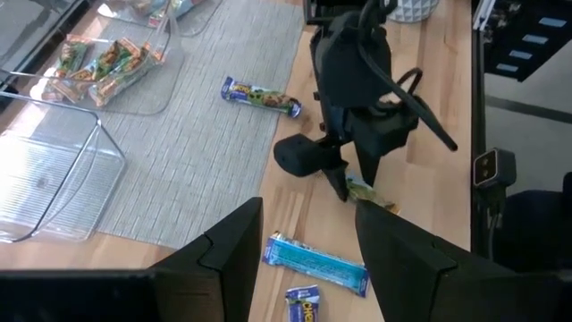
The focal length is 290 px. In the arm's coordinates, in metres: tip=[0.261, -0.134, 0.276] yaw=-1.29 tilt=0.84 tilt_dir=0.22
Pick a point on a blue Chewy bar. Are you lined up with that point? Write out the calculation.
Blue Chewy bar: pixel (302, 296)
Where the gripper would land if it went straight down: (282, 287)
Gap right in the image ≈ 0.024 m
Gap up in the image ≈ -0.011 m
Image right, in the arm's axes = (cos(yaw), sin(yaw)) = (cos(-1.29), sin(-1.29)) = (0.277, -0.961)
Image up, in the arm's axes = (-sin(yaw), cos(yaw)) = (0.961, 0.277)
Move = gap right · image right + gap up · image up = 0.024 · (0.277, -0.961) + (-0.011) · (0.961, 0.277) = (-0.004, -0.026) m
Target = tip + move = (0.261, -0.134) + (-0.004, -0.026) = (0.257, -0.160) m
Distance to move = √((-0.004)² + (-0.026)²) = 0.026 m
Lined up (within 0.02 m)? 0.026 ≥ 0.02, so no
